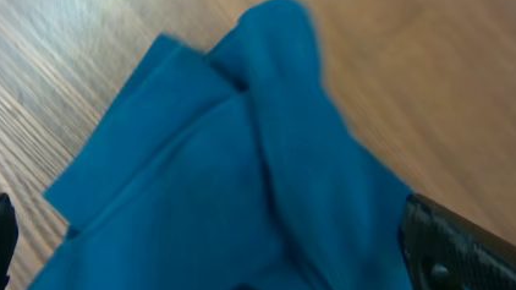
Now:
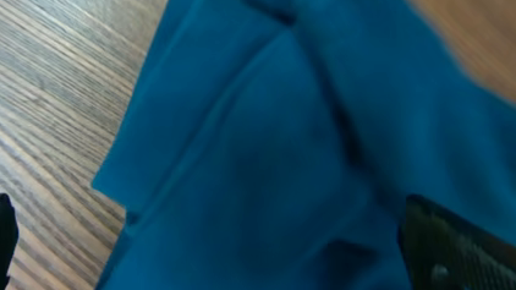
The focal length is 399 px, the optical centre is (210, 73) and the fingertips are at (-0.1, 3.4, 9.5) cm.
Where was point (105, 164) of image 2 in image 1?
[59, 181]
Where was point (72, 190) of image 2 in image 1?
[22, 199]
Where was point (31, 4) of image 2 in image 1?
[29, 28]
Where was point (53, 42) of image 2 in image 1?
[40, 64]
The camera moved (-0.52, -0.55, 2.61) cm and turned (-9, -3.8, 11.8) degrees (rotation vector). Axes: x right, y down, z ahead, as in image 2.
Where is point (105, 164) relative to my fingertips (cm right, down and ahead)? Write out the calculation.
Same point in image 1: (59, 181)
Lens distortion: small
Without the rotation = (59, 181) rotated by (9, 3.8, -11.8) degrees = (110, 139)
Shift in y = 139 - 164 = -25 px
Pixels from centre = 139 - 73 = 66 px
Depth = (focal length · move down - pixels from centre · move ahead) / shift = (399 · (-0.55) - 66 · 2.61) / (-25) = (-219.45 - 172.26) / (-25) = -391.71 / (-25) = 15.7 cm
Right of the camera = (x - centre x) · depth / focal length = (105 - 210) · 15.7 / 399 = -4.1 cm
Down from the camera = (y - centre y) · depth / focal length = (164 - 73) · 15.7 / 399 = 3.6 cm
Offset = (right, down, depth) - fingertips = (-4.1, 3.6, 15.7) - (-0.1, 3.4, 9.5) = (-4.0, 0.2, 6.2) cm
Between the fingers? no
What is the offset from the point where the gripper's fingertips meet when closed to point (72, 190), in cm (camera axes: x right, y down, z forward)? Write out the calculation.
Same point in image 1: (22, 199)
Lens distortion: small
Without the rotation = (22, 199) rotated by (9, 3.8, -11.8) degrees = (82, 161)
Shift in y = 161 - 190 = -29 px
Pixels from centre = 161 - 73 = 88 px
Depth = (focal length · move down - pixels from centre · move ahead) / shift = (399 · (-0.55) - 88 · 2.61) / (-29) = (-219.45 - 229.68) / (-29) = -449.13 / (-29) = 15.5 cm
Right of the camera = (x - centre x) · depth / focal length = (72 - 210) · 15.5 / 399 = -5.4 cm
Down from the camera = (y - centre y) · depth / focal length = (190 - 73) · 15.5 / 399 = 4.5 cm
Offset = (right, down, depth) - fingertips = (-5.4, 4.5, 15.5) - (-0.1, 3.4, 9.5) = (-5.3, 1.1, 6.0) cm
Between the fingers? no
